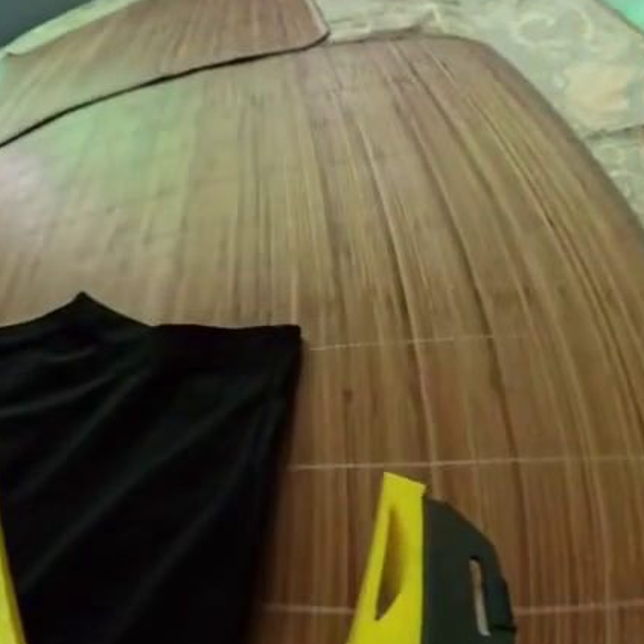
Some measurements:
Point (498,355) — depth?
~23.0 cm
How far into the scene is point (557,414), counting from the camera?
~20.6 cm
Compute the norm of the vector from point (498,355) to point (14,139).
~66.0 cm
